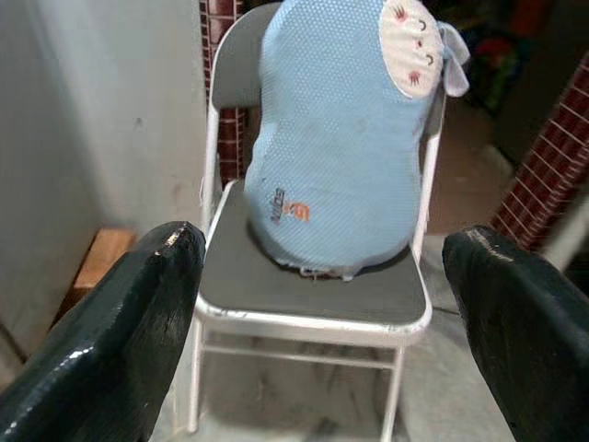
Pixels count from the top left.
What's the distance from my viewpoint to point 391,45? -> Approximately 0.588 metres
Report the depth value at point 281,319. -> Approximately 0.548 metres
Estimate the camera's range to point 520,207. -> Approximately 1.137 metres
